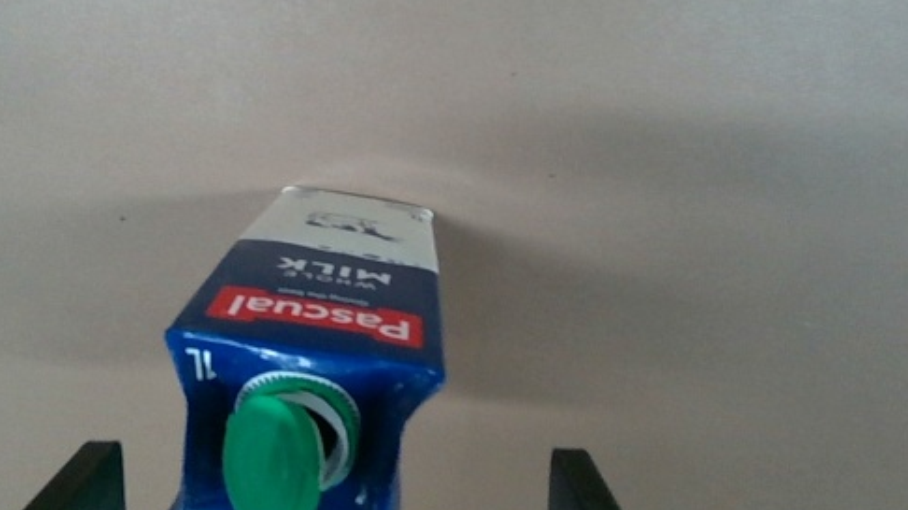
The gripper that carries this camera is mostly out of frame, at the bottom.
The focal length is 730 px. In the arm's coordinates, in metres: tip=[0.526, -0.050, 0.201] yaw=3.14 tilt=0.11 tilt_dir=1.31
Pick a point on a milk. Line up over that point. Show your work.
Milk: at (312, 376)
Where the gripper would land: (340, 470)
Gap right in the image ≈ -0.007 m
Gap up in the image ≈ 0.022 m
Image right, in the arm's axes = (cos(yaw), sin(yaw)) = (cos(3.14), sin(3.14)) = (-1.000, 0.002)
Image up, in the arm's axes = (-sin(yaw), cos(yaw)) = (-0.002, -1.000)
Move = gap right * image right + gap up * image up = -0.007 * (-1.000, 0.002) + 0.022 * (-0.002, -1.000) = (0.007, -0.022) m
New position = tip + move = (0.526, -0.050) + (0.007, -0.022) = (0.533, -0.072) m
Distance to move = sqrt(0.007^2 + (-0.022)^2) = 0.023 m
Lined up before the move (within 0.02 m)? 0.023 >= 0.02, so no
